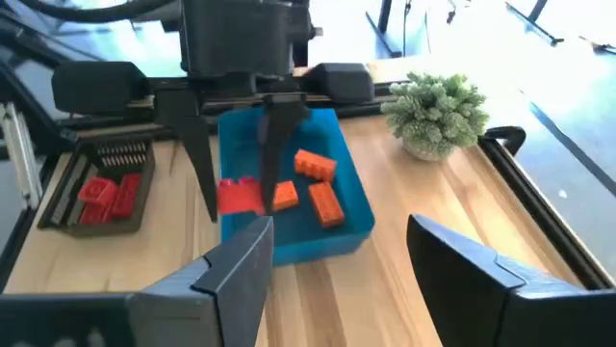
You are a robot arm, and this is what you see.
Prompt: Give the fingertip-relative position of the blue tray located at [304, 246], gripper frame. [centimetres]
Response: Left: 2.2 centimeters, down: 15.5 centimeters, forward: 22.1 centimeters

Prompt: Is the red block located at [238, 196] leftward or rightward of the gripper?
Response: Left

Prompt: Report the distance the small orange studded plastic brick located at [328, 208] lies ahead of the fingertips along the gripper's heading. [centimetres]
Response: 30.6 centimeters

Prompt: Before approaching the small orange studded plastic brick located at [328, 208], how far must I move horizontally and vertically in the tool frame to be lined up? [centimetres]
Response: Right: 1.0 centimeters, down: 14.8 centimeters

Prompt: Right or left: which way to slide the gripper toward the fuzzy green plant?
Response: Right

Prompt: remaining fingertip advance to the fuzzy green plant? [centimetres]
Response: 35.3 centimeters

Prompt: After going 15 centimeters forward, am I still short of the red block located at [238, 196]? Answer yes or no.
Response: No

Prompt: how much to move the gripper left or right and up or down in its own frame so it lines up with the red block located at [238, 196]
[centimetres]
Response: Left: 6.5 centimeters, down: 3.8 centimeters

